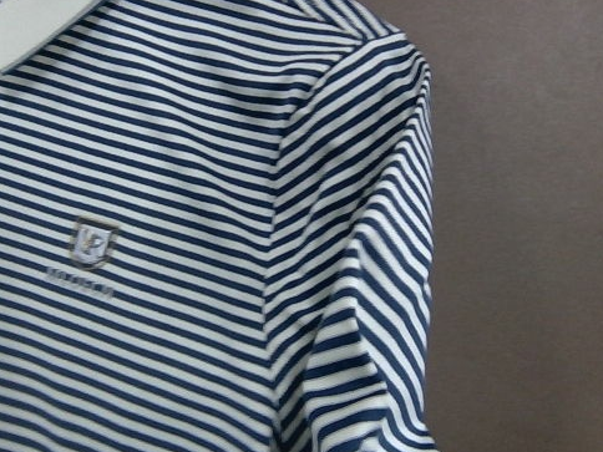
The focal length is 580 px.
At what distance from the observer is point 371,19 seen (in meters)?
0.239

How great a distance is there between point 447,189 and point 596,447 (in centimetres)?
10.4

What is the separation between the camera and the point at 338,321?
0.631 feet

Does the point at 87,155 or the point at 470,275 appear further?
the point at 87,155

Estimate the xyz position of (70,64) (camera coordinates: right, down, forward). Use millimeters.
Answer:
(-106, -74, 258)

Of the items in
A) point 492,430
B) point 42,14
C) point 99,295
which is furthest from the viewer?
point 42,14

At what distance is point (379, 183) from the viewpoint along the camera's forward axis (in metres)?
0.209

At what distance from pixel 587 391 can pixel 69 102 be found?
24.0 cm

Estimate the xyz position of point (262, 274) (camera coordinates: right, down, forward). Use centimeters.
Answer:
(-1.6, 1.9, 22.9)

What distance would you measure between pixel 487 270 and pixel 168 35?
0.555 ft

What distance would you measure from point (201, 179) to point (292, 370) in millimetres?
84

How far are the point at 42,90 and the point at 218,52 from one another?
84 mm

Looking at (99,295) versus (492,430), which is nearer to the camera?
(492,430)

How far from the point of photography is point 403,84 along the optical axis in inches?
8.96

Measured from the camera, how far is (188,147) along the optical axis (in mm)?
240

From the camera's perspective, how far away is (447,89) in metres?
0.235

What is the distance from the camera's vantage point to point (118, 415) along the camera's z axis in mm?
225

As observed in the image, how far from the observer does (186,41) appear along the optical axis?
253 mm

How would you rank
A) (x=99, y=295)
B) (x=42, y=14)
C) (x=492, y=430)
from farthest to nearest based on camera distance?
(x=42, y=14)
(x=99, y=295)
(x=492, y=430)

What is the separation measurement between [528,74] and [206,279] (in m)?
0.153

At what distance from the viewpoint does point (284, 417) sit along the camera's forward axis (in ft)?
0.711

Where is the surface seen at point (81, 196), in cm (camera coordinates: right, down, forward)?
(-9.5, -1.3, 24.4)
